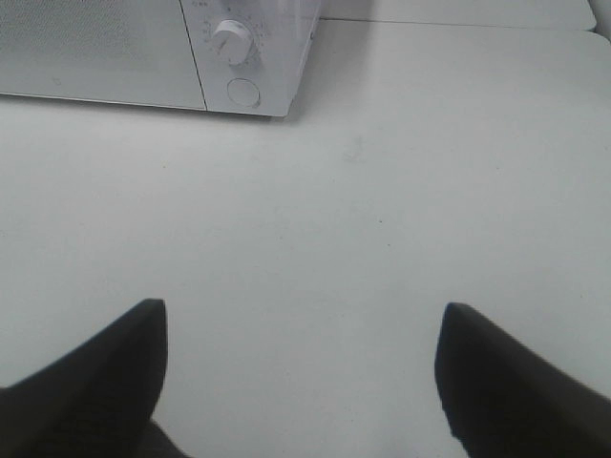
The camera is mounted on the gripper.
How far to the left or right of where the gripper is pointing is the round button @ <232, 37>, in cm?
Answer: Left by 5.9 cm
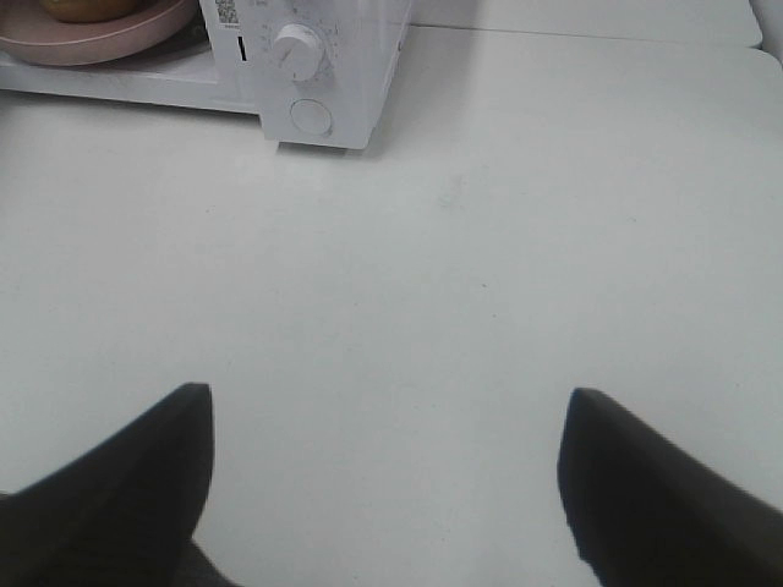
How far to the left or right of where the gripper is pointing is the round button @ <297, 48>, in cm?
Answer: Left by 6.0 cm
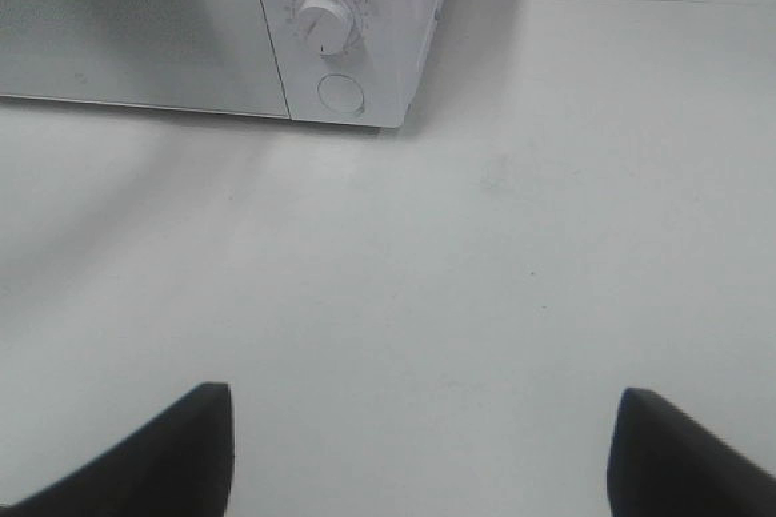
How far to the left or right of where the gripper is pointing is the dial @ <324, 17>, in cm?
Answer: Left by 6.0 cm
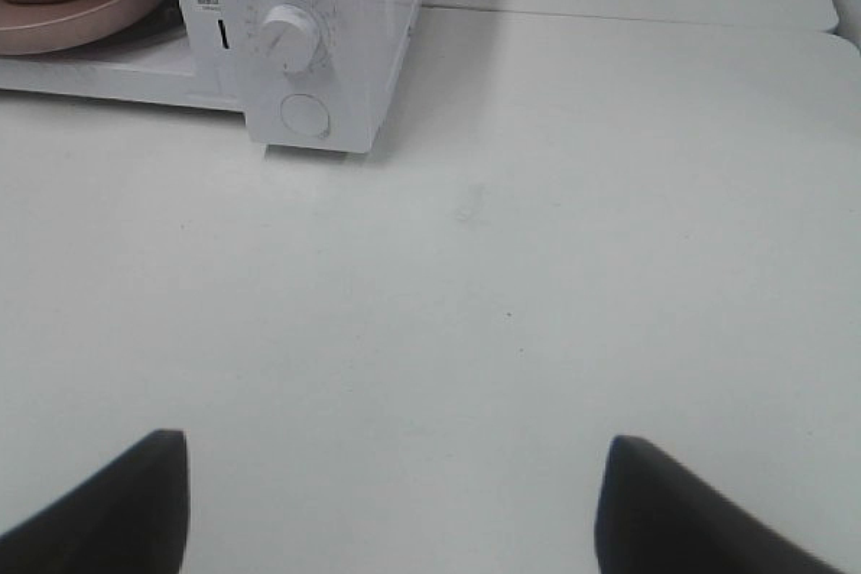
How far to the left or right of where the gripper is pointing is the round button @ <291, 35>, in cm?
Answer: Left by 5.8 cm
